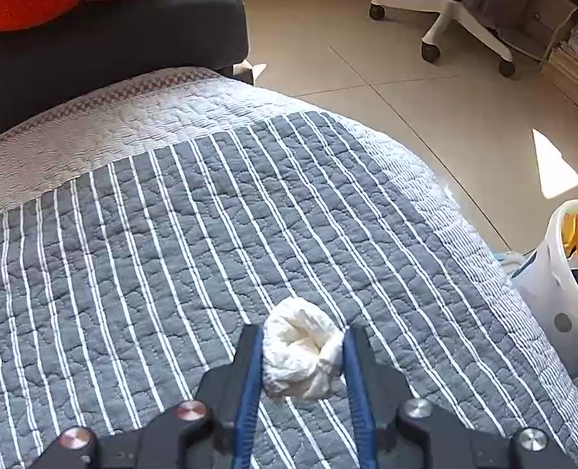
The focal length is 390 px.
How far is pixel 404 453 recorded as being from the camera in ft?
0.214

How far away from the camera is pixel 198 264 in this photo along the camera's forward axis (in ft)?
1.026

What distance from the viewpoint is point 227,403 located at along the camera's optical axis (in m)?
0.079

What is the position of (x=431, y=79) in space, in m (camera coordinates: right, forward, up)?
(0.429, 1.043, 0.474)

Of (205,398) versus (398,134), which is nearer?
(205,398)

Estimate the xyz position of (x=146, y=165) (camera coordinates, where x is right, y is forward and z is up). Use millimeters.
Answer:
(-140, 356, 68)

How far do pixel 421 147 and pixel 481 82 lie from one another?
49.5cm

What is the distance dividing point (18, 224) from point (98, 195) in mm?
94

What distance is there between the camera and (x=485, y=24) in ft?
4.371

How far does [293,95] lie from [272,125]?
56.8 cm

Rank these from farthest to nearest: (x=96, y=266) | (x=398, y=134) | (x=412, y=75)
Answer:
(x=412, y=75) > (x=398, y=134) > (x=96, y=266)

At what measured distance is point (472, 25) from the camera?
1127mm

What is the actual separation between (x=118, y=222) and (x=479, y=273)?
0.332 m

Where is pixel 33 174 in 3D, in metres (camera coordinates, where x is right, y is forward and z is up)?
(-0.277, 0.348, 0.066)

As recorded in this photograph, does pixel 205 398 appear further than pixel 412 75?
No

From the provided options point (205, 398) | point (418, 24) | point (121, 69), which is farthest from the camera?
point (418, 24)

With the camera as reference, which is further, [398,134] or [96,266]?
[398,134]

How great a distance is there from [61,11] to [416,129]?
0.798 m

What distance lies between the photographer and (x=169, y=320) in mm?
283

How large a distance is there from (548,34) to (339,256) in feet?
6.158

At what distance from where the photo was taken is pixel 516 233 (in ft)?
2.356

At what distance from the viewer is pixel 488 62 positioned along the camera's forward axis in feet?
3.883

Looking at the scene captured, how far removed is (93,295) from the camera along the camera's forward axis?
28.8cm
